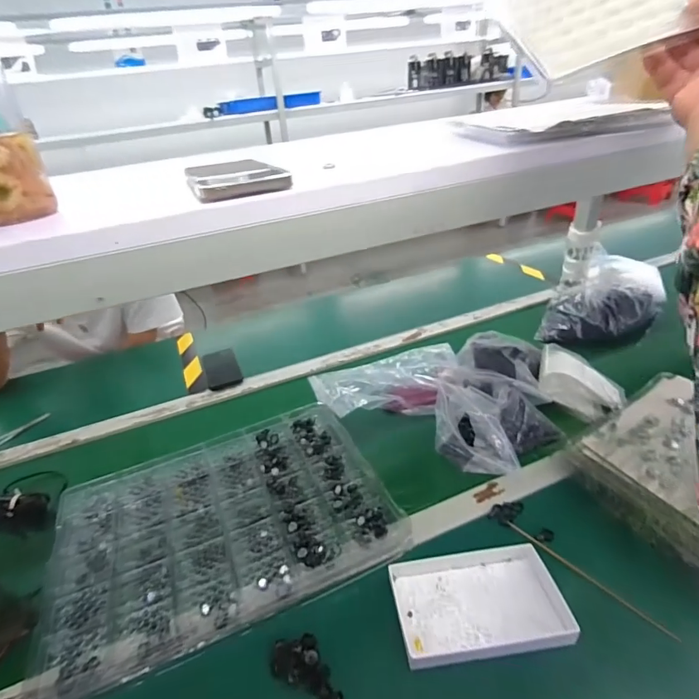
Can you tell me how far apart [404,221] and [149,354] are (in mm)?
1080

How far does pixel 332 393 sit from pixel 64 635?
51.4cm

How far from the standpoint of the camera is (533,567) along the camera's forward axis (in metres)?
0.528

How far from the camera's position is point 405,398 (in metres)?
0.813

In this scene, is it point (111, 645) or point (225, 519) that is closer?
point (111, 645)

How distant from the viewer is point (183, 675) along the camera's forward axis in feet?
1.394

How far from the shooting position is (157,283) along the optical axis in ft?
1.081

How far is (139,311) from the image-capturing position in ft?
3.654

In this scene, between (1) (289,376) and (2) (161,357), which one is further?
(2) (161,357)

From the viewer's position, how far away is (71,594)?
1.658 feet

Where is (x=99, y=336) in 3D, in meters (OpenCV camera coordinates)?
(-0.725, -0.039, 1.175)

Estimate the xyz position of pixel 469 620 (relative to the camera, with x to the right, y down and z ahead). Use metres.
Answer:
(0.131, 0.298, 0.481)

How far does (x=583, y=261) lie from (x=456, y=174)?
2.918ft

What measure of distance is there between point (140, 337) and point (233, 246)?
937mm

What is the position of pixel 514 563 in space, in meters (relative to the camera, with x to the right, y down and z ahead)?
(0.199, 0.262, 0.539)

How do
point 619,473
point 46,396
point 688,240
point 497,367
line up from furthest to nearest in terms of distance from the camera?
point 46,396
point 497,367
point 619,473
point 688,240

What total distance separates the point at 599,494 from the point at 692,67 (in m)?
0.467

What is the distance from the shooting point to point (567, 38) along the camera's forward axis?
32.9cm

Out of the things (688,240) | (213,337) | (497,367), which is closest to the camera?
(688,240)

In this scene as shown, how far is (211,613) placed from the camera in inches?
19.32

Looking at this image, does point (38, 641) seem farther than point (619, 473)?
No

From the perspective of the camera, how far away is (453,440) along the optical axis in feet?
2.226

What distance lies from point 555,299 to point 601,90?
416 mm
